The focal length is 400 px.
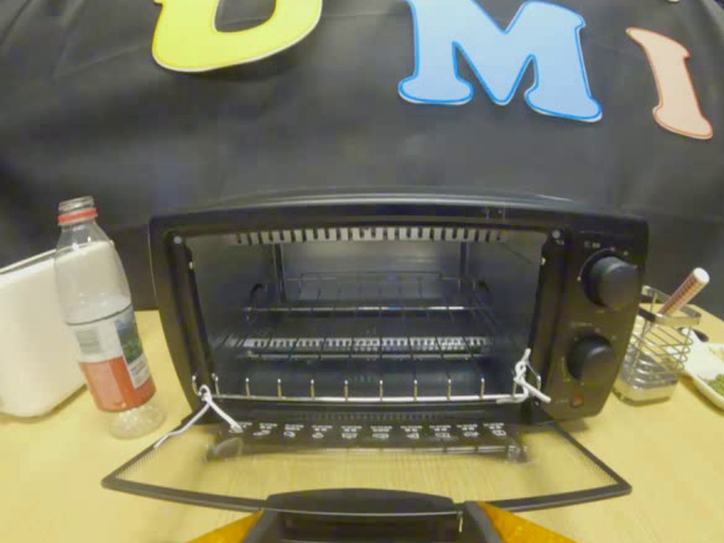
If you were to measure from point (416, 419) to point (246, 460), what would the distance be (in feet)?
0.47

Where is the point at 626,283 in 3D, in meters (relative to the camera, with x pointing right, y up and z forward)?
(0.183, -0.001, 0.231)

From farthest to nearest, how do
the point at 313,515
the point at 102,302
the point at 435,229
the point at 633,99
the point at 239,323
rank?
the point at 633,99 → the point at 239,323 → the point at 102,302 → the point at 435,229 → the point at 313,515

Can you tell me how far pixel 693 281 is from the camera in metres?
0.24

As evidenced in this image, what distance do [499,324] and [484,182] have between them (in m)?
0.35

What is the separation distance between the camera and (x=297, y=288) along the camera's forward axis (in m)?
0.52

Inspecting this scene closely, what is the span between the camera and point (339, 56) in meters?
0.57

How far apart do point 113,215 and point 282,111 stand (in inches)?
14.08

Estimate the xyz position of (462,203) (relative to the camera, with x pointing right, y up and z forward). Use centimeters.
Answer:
(6.1, 5.0, 23.8)

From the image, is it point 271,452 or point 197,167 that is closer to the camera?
point 271,452

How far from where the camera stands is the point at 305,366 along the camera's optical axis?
36.5 cm

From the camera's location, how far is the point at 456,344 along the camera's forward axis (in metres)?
0.38

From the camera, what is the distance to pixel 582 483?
0.22 metres

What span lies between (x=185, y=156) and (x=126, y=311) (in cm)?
41.2

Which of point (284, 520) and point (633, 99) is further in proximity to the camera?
point (633, 99)

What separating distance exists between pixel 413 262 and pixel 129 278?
502 millimetres

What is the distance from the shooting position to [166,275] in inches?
10.51

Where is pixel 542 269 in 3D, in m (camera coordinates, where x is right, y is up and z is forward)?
(0.128, 0.006, 0.262)

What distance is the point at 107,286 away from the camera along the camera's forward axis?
0.914ft

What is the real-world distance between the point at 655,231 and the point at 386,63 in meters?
0.59

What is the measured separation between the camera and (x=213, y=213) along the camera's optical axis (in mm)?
247

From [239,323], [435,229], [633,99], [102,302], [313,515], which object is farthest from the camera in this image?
[633,99]
